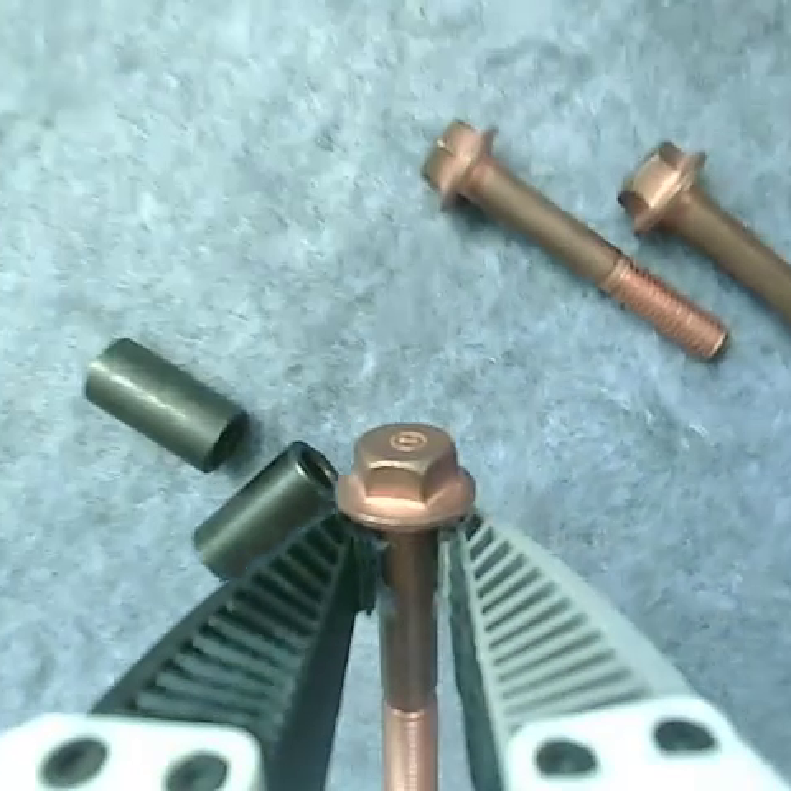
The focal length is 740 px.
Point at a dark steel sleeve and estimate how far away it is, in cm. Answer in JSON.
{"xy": [131, 383], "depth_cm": 17.2}
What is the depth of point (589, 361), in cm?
17.0
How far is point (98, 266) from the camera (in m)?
0.184
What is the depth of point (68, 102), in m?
0.179
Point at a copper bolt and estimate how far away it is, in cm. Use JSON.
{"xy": [460, 165], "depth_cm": 15.2}
